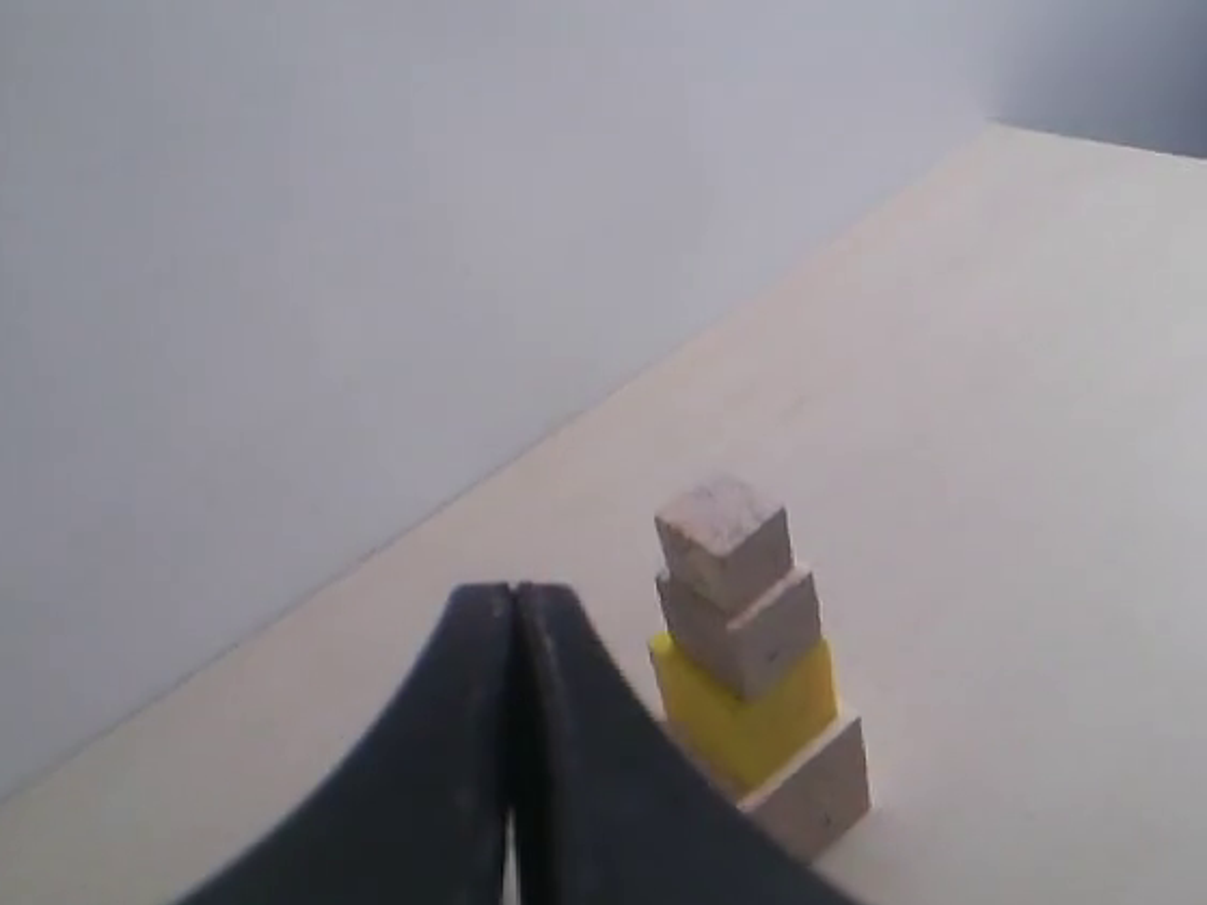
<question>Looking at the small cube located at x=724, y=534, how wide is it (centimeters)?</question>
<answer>5.6</answer>
